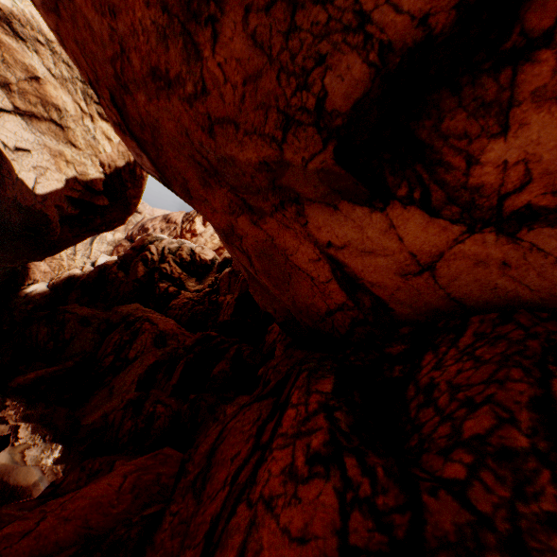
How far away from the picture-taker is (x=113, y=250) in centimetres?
4664

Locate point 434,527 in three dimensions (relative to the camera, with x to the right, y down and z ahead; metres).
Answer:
(1.42, 2.26, 2.75)

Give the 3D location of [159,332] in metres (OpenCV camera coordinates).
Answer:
(-9.51, 4.30, 24.26)

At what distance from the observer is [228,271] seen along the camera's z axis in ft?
107

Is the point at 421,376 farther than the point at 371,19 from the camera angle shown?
Yes

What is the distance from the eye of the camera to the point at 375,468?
3423 millimetres

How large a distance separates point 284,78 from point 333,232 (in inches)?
130

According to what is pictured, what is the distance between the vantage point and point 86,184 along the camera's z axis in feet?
74.6

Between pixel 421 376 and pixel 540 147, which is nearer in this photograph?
pixel 540 147

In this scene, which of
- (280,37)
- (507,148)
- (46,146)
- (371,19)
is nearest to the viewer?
(371,19)

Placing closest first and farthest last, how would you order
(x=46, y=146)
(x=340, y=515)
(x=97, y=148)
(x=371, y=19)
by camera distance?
1. (x=340, y=515)
2. (x=371, y=19)
3. (x=46, y=146)
4. (x=97, y=148)

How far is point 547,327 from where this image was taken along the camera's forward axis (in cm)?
409

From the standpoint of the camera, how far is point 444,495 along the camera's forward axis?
112 inches

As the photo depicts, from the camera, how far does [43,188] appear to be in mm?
19364

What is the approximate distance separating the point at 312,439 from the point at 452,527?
6.43ft

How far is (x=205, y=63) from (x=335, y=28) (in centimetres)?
262

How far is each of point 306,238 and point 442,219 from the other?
3.28 m

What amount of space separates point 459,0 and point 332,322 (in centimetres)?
772

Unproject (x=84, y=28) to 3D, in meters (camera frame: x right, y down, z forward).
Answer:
(-4.20, -5.42, 6.59)

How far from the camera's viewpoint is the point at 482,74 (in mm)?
3946

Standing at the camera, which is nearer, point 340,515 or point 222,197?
point 340,515

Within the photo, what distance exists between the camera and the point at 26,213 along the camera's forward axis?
728 inches

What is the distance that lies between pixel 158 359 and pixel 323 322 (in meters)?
14.6
